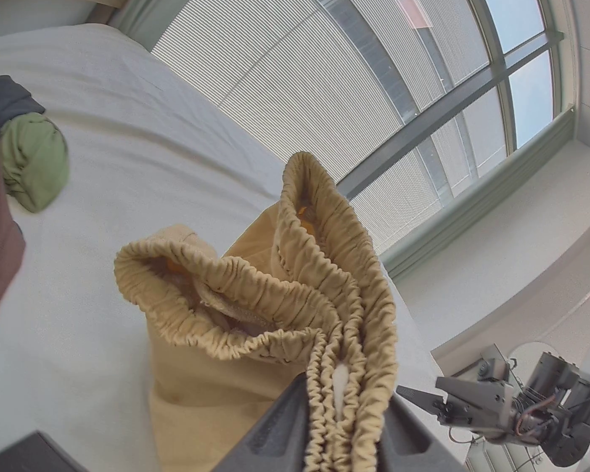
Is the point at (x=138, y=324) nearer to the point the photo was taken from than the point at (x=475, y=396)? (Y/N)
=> N.
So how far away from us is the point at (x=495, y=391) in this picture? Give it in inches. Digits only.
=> 4.4
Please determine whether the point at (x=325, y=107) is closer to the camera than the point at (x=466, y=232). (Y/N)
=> Y.
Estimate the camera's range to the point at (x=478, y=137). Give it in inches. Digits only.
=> 50.3
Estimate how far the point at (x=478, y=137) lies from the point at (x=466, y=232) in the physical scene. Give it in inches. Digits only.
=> 34.3
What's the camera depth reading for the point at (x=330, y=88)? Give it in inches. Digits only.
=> 42.5
